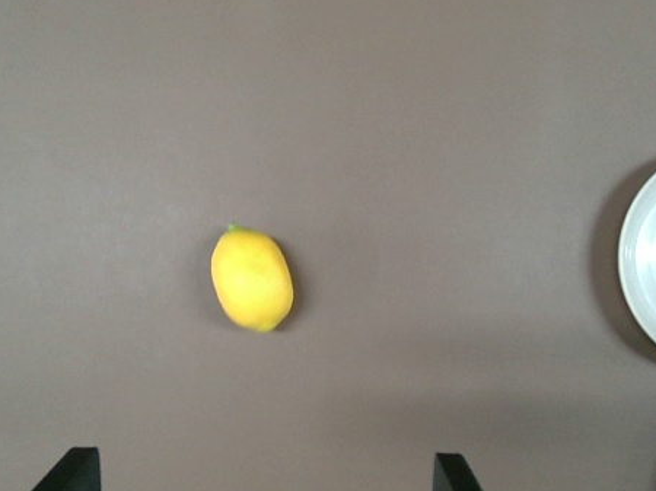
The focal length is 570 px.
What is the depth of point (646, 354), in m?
0.50
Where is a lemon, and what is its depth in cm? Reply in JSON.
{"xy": [251, 279], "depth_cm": 43.3}
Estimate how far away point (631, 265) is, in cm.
49.3
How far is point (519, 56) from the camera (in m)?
0.51
